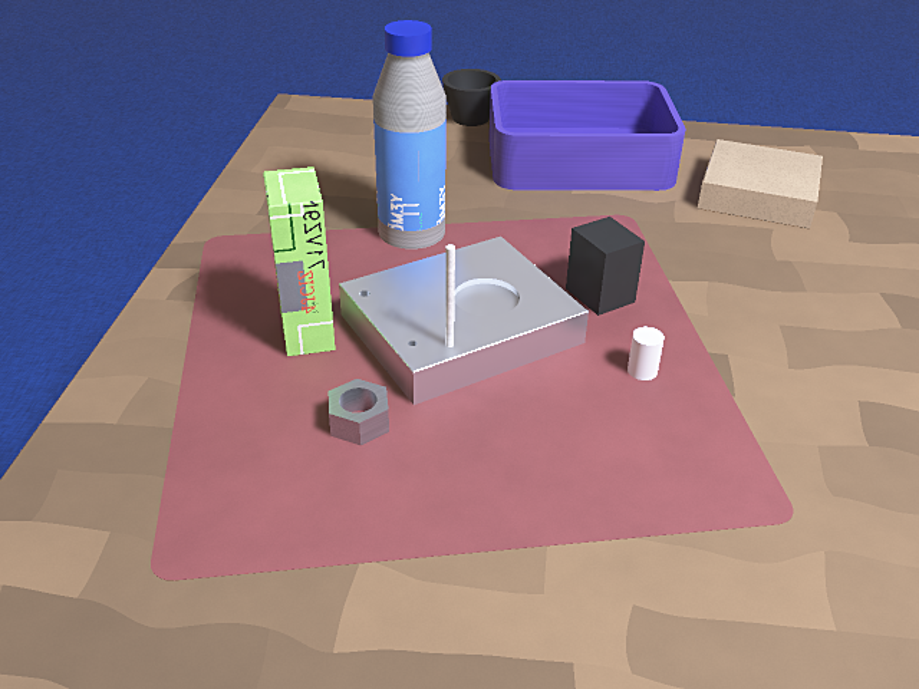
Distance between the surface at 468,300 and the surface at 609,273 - 9.1 cm
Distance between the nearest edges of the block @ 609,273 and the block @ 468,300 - 2.4 cm
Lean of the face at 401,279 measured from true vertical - 90°
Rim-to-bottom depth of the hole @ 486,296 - 0.4 cm
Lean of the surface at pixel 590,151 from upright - 0°
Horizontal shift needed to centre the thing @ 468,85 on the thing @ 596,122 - 12.0 cm
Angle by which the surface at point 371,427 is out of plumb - 1°
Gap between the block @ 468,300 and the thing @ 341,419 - 1.5 cm
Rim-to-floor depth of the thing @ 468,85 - 3.4 cm
